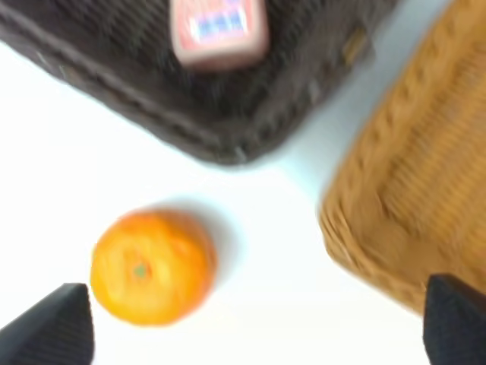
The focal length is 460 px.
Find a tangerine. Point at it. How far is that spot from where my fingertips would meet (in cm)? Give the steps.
Where the fingertips would meet: pixel (259, 303), depth: about 12.0 cm
Tangerine: pixel (153, 266), depth: about 24.8 cm
Ahead = object depth - fingertip depth = 24.8 - 12.0 = 12.8 cm
Right of the fingertips: about -5.3 cm
Down from the fingertips: about 1.3 cm
Total distance = sqrt(ahead^2 + right^2 + down^2) = sqrt(12.8^2 + (-5.3)^2 + 1.3^2) = 13.9 cm
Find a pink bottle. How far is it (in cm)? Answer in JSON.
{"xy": [219, 31], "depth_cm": 23.9}
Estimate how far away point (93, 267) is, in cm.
25.7
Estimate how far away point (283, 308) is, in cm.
29.7
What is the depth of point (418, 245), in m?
0.277
